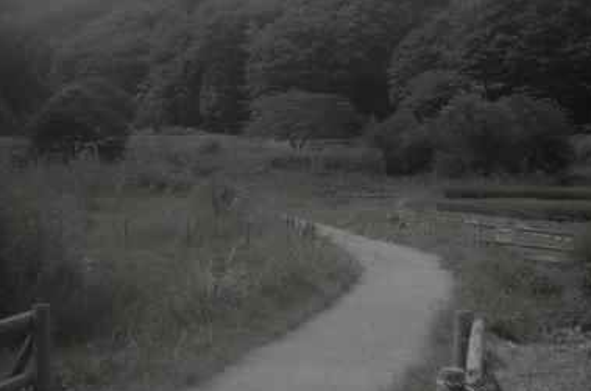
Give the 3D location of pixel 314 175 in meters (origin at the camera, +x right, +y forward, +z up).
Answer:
(0.94, 40.68, 1.02)

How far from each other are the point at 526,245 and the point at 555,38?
39274 millimetres

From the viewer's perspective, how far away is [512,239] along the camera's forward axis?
1951 centimetres

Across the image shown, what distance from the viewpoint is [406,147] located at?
43146 mm

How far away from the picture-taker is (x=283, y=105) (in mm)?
51339

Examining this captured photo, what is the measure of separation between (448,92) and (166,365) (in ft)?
152

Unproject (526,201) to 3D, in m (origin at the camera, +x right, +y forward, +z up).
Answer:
(7.84, 27.31, -0.21)

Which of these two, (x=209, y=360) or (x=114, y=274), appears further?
(x=114, y=274)

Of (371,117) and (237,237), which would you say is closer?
(237,237)

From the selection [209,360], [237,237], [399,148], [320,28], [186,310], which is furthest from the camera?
[320,28]

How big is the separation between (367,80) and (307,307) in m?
53.5

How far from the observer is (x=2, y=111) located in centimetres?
2339

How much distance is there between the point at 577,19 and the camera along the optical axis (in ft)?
175

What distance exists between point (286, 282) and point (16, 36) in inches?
1333

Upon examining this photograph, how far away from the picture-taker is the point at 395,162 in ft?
145

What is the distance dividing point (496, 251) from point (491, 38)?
4070 centimetres

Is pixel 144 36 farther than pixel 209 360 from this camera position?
Yes

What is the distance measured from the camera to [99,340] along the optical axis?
30.5 ft

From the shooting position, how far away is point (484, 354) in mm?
8117

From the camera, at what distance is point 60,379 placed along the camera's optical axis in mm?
7455

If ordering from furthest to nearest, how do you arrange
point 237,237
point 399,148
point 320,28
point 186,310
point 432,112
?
point 320,28 → point 432,112 → point 399,148 → point 237,237 → point 186,310

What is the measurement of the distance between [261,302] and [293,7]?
5806 cm

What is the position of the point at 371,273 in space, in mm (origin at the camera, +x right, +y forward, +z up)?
(1503, 15974, -1528)
